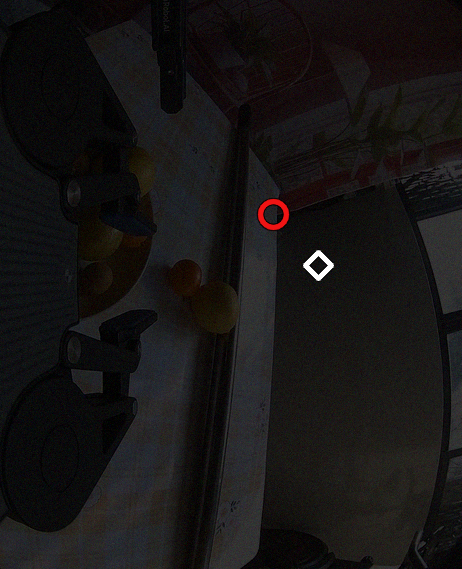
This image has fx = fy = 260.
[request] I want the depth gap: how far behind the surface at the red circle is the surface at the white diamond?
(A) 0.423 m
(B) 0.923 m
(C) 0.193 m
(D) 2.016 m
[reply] (B)
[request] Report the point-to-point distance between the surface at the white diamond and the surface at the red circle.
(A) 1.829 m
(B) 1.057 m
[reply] (B)
